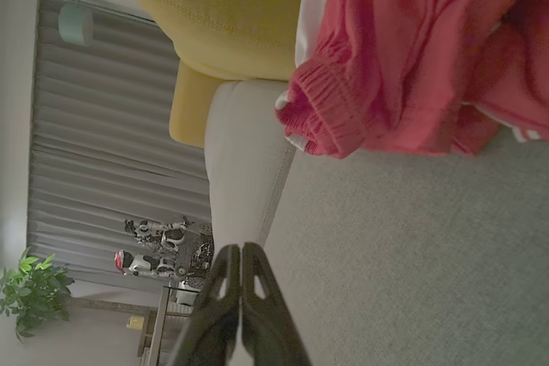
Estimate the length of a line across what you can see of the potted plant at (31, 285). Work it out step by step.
Actual size ~ 69.4 cm
Edge pixels: (20, 259), (47, 320)
Size in pixels = sqrt((47 - 20)**2 + (320 - 259)**2) = 67 px
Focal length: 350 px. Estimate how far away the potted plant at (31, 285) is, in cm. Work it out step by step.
Depth = focal length * actual size / size in pixels = 350 * 69.4 / 67 = 362.5 cm
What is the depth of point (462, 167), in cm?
17.0
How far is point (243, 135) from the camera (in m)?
0.91
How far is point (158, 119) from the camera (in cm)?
373.5
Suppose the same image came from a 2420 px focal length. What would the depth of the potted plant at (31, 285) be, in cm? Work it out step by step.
Depth = focal length * actual size / size in pixels = 2420 * 69.4 / 67 = 2506.7 cm
